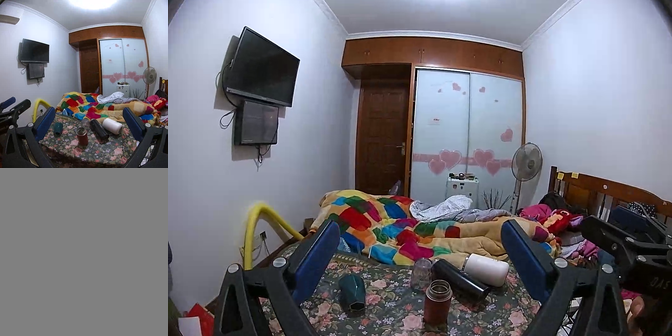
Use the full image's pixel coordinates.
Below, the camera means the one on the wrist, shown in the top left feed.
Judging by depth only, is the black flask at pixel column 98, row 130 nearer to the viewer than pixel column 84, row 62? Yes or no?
Yes.
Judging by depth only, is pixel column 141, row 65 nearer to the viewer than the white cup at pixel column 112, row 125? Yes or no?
No.
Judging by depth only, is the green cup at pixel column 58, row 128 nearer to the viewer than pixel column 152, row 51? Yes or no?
Yes.
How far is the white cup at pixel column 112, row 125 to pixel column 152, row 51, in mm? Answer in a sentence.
distance from the white cup at pixel column 112, row 125 to pixel column 152, row 51 is roughly 2176 mm
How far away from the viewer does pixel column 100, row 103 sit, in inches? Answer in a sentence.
Relative to the camera, pixel column 100, row 103 sits at a depth of 46.2 in.
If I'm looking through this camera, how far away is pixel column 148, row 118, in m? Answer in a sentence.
In this image, the depth of pixel column 148, row 118 is roughly 0.548 m.
